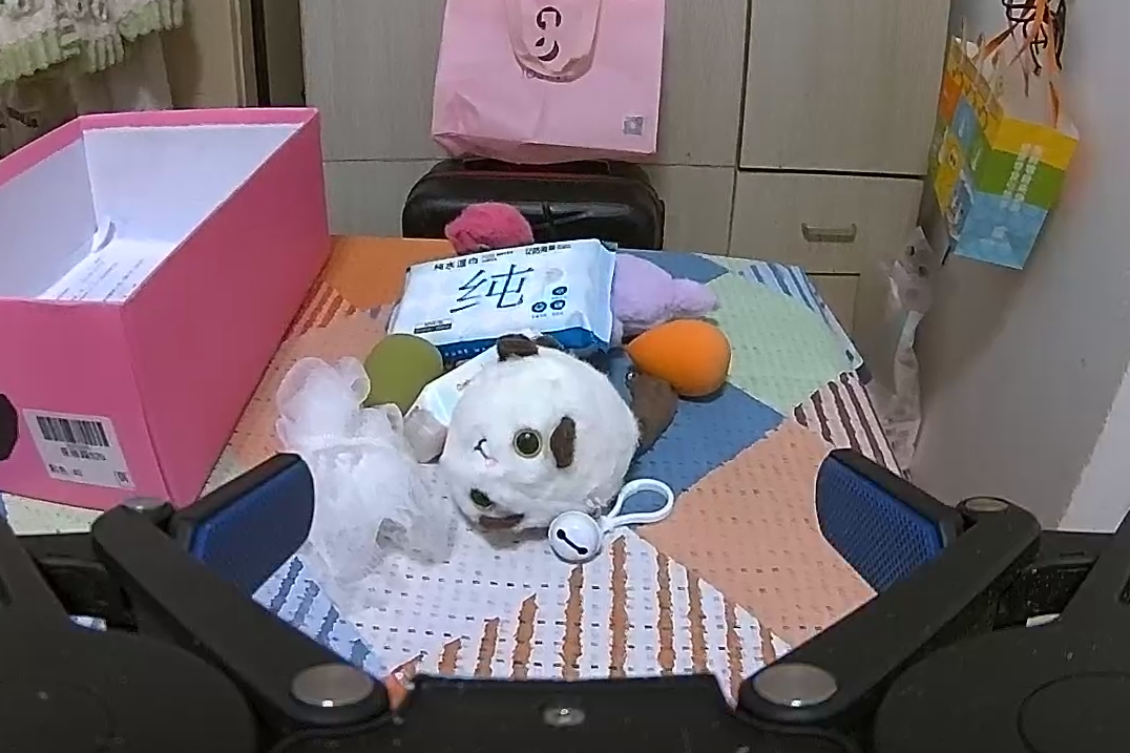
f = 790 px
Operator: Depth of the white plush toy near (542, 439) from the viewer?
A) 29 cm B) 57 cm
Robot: A
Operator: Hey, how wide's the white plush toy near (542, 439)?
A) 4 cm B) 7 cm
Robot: B
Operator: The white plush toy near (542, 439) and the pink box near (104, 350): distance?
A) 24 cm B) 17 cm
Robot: B
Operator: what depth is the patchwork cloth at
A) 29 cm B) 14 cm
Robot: A
